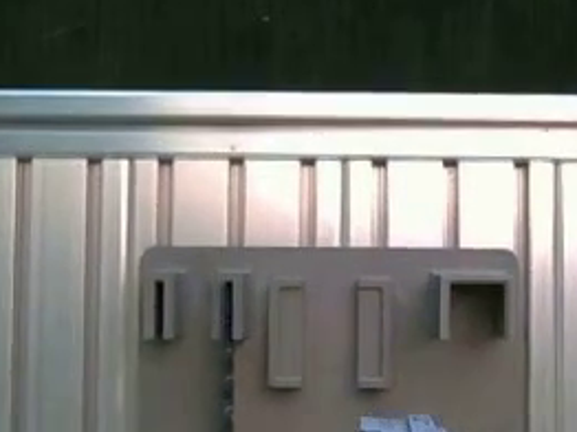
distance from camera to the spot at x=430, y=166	19.0 inches
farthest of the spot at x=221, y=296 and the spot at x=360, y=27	the spot at x=360, y=27
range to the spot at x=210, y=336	18.7 inches
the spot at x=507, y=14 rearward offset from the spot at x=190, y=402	32.2 inches
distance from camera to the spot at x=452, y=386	18.3 inches
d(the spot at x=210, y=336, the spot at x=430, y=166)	6.0 inches
